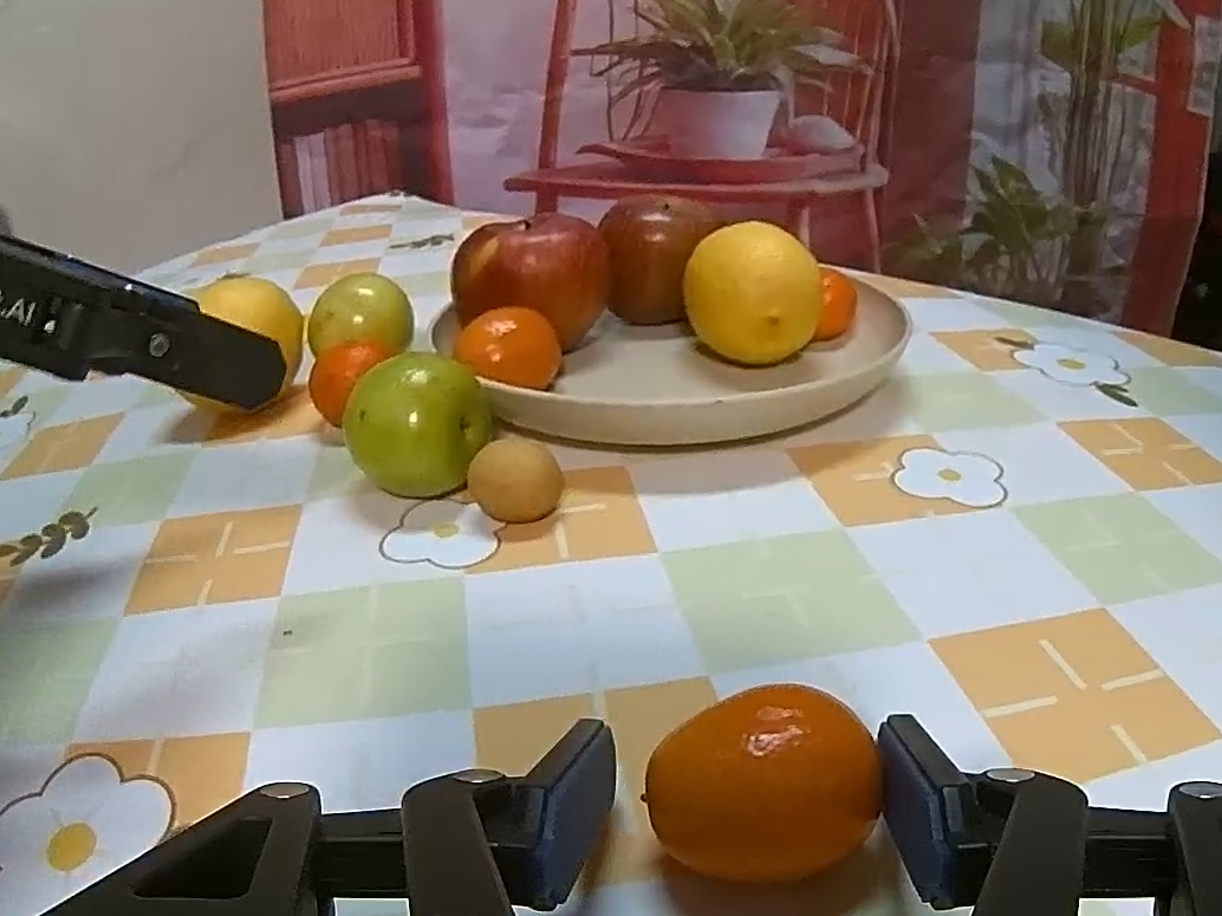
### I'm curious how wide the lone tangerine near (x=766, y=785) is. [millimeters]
38 mm.

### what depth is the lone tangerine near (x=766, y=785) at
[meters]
0.127 m.

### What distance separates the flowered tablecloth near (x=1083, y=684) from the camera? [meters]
0.199 m.

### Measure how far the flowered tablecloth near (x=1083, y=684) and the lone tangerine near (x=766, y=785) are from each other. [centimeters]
10.7 cm.

